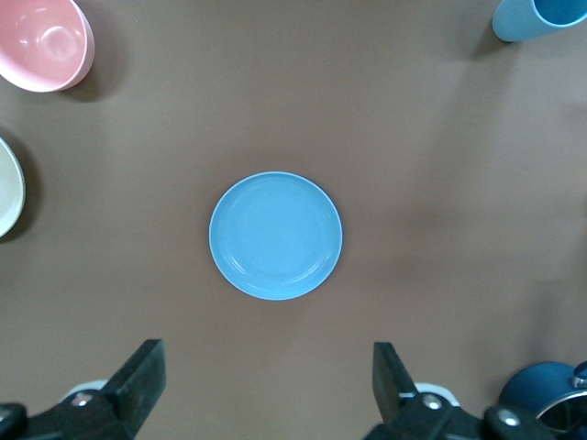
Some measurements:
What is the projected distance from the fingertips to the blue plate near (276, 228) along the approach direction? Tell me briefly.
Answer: 38.4 centimetres from the fingertips.
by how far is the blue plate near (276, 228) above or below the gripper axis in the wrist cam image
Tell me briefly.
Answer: Looks like 0.4 centimetres up.
